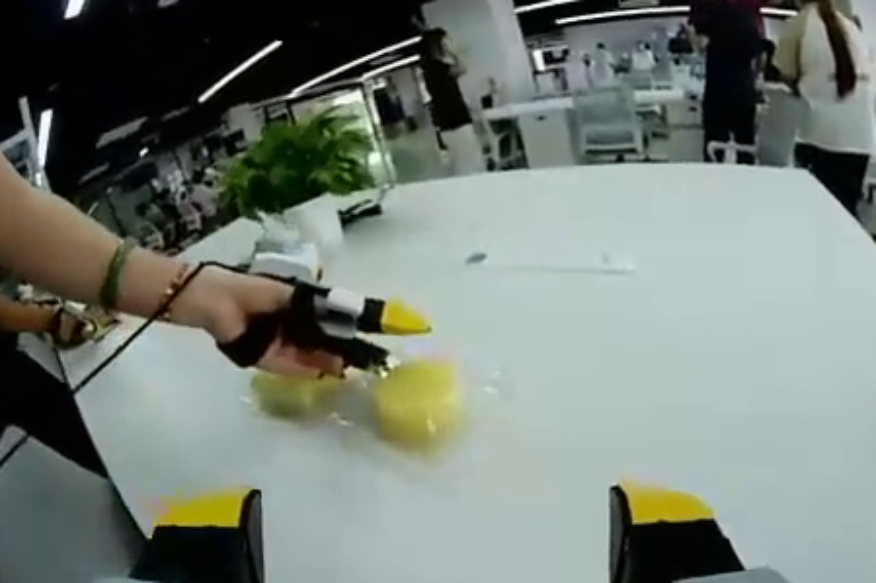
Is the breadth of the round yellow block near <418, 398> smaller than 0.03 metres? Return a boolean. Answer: False
